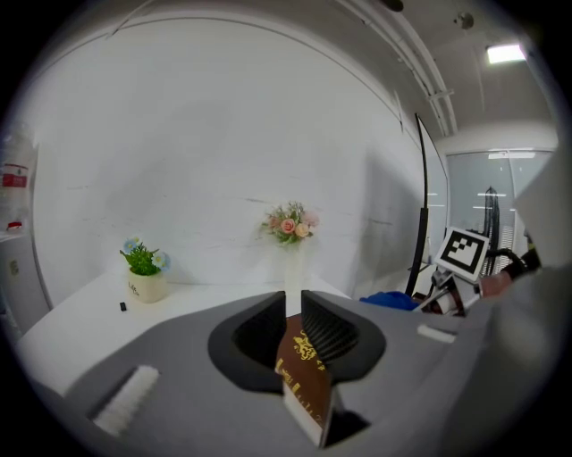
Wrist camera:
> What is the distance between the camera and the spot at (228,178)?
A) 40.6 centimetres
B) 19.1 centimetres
A) 40.6 centimetres
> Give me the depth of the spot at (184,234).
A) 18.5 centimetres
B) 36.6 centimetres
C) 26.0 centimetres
B) 36.6 centimetres
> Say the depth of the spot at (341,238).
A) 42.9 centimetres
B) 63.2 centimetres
B) 63.2 centimetres
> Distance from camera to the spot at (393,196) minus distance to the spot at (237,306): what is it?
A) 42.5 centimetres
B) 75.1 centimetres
B) 75.1 centimetres
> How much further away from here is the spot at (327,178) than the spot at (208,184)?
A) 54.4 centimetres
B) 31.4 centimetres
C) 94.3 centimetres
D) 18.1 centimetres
D) 18.1 centimetres
